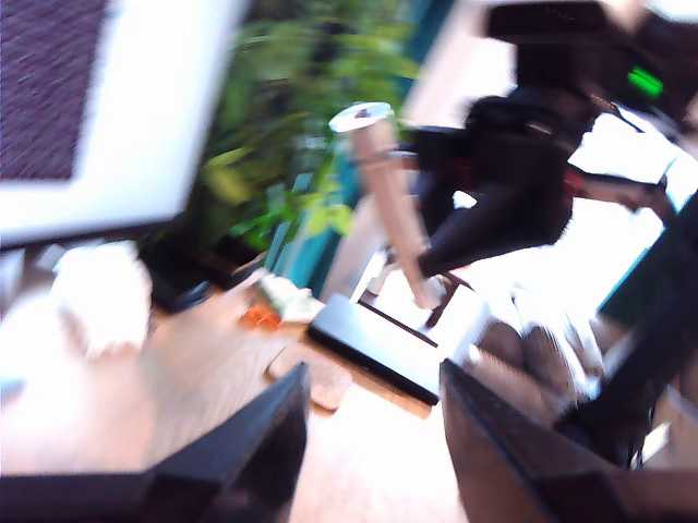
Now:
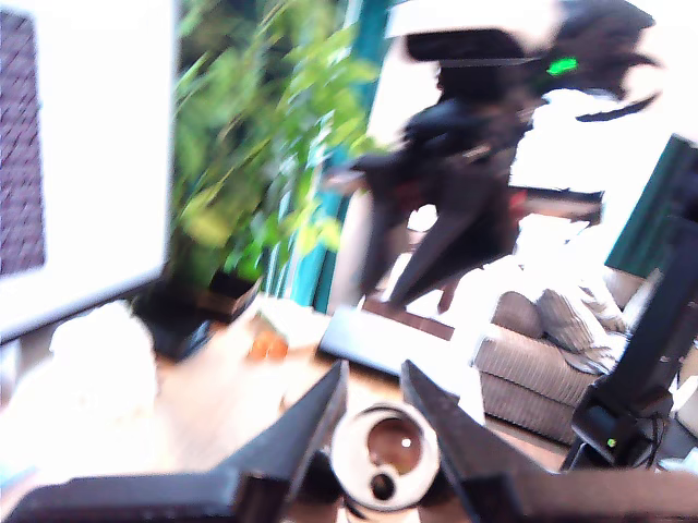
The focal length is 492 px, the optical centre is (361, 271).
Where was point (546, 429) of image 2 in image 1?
hidden
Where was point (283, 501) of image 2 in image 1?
on the gripper
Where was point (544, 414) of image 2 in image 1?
hidden
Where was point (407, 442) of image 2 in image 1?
moved
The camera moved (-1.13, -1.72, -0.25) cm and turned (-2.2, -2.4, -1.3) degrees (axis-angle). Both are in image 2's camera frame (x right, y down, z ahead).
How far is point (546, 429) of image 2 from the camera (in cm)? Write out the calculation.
In image 1: hidden, so can't triangulate
Depth ≈ 164.3 cm
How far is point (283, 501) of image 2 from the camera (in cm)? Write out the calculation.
In image 1: it moves with the camera, so can't triangulate
Depth ≈ 7.2 cm
